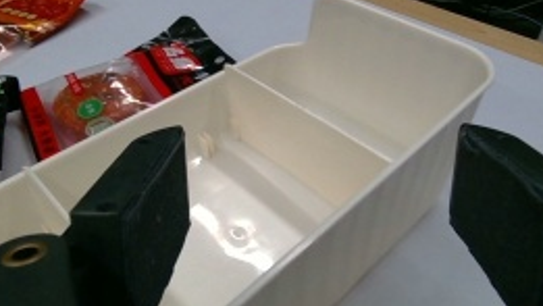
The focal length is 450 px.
1. Okay, the spot at pixel (481, 36) versus the box wall at (383, 84): which one's closer to the camera?
box wall at (383, 84)
2. Depth of the spot at pixel (192, 105) from the viewer, in centimetres? A rough figure will do.
27
3. Determine whether the spot at pixel (192, 257) is located at a distance greater than 10 cm from the camera. Yes or no?
yes
4. Measure the straight-line distance from the box wall at (383, 84) to the spot at pixel (192, 257). Give it in centimetres. A rough figure will do.
15
5. The spot at pixel (271, 196) is how far from the camera, in centimetres? A rough figure will do.
27
6. Work out whether the spot at pixel (410, 98) or the spot at pixel (541, 38) is the more distant one.
spot at pixel (541, 38)
7. What depth does the camera see the spot at pixel (198, 65) at, in centimetres? A rough figure will do.
36
8. how far is it the spot at pixel (481, 36) to the spot at pixel (198, 65)
Give it in centimetres. A rough figure will do.
27
